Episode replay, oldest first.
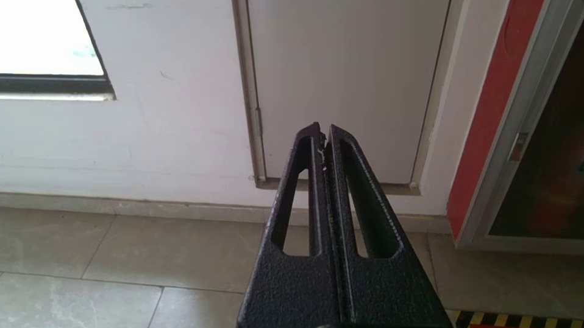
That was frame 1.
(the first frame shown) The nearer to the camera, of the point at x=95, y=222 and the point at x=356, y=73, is the point at x=356, y=73.
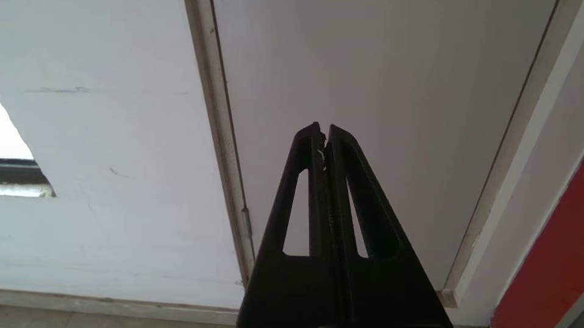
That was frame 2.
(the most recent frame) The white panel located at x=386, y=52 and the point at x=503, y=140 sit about 0.3 metres from each other.
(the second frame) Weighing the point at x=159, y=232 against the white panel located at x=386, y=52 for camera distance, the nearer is the white panel located at x=386, y=52.
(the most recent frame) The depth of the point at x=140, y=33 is 0.6 metres.
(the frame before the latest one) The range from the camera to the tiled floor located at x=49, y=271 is 1.4 metres.
